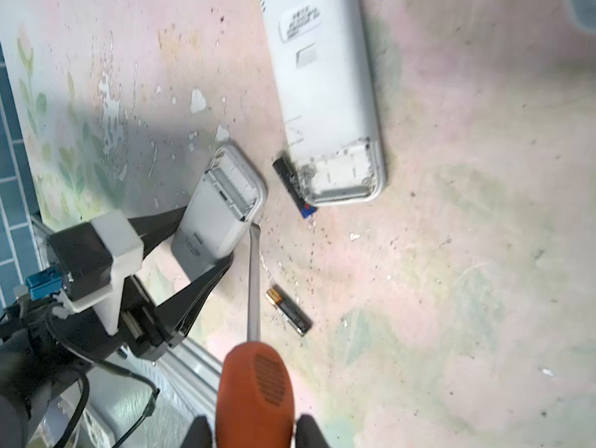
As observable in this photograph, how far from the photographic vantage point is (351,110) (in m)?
0.194

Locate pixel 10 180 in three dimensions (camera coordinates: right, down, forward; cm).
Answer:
(-55.6, -7.9, 60.4)

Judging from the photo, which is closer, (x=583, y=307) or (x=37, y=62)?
(x=583, y=307)

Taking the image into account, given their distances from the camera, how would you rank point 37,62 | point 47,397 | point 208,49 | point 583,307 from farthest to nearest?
point 37,62
point 208,49
point 47,397
point 583,307

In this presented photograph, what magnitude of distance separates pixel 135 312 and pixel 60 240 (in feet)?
0.278

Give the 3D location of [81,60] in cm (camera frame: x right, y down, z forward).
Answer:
(-24.7, -17.4, 37.2)

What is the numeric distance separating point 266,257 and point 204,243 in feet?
0.176

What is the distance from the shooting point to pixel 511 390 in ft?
0.669

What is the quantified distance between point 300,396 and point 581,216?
0.755 ft

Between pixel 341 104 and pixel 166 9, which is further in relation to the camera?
pixel 166 9

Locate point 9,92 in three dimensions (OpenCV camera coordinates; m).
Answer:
(-0.526, -0.224, 0.573)

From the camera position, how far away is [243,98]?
253 millimetres

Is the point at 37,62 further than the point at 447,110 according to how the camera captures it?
Yes

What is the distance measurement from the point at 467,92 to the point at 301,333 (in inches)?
7.43

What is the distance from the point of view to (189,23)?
263 mm

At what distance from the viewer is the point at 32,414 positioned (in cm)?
18.2

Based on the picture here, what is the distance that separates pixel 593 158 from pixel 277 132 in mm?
160

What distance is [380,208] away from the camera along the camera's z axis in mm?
217

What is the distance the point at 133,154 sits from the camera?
359mm

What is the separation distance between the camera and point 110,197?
0.418 metres

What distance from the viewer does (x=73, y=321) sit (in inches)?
8.99

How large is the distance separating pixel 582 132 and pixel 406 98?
7.1 centimetres

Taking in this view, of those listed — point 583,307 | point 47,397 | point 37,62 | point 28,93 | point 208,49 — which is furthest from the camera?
point 28,93
